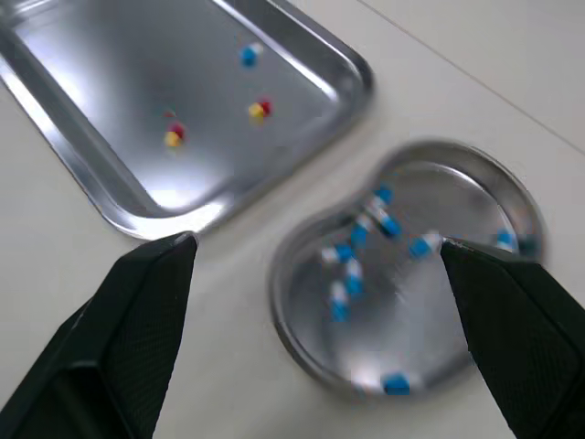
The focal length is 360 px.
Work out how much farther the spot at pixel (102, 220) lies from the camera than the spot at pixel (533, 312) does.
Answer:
0.162 metres.
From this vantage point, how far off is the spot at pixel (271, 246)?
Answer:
0.221 metres.
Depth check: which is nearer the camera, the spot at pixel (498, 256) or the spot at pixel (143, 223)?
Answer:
The spot at pixel (498, 256).
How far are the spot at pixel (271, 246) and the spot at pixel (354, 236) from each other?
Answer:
0.051 metres.
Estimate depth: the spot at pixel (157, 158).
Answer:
0.248 metres.
